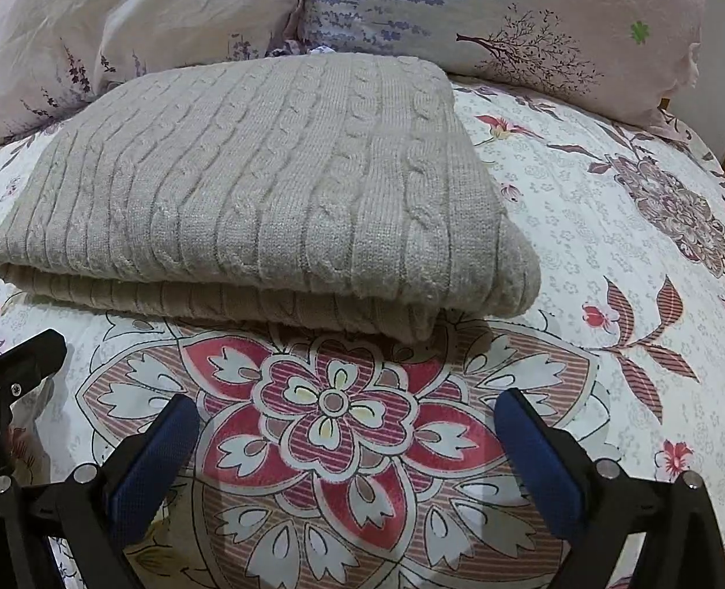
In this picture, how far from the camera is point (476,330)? About 12.7 centimeters.
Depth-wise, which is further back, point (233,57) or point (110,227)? Point (233,57).
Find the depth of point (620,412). About 10.5 centimeters.
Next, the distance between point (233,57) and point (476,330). About 28.5 centimeters.
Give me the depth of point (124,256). About 10.5 centimeters.
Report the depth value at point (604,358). About 11.9 centimeters.
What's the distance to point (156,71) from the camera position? About 23.8 centimeters.
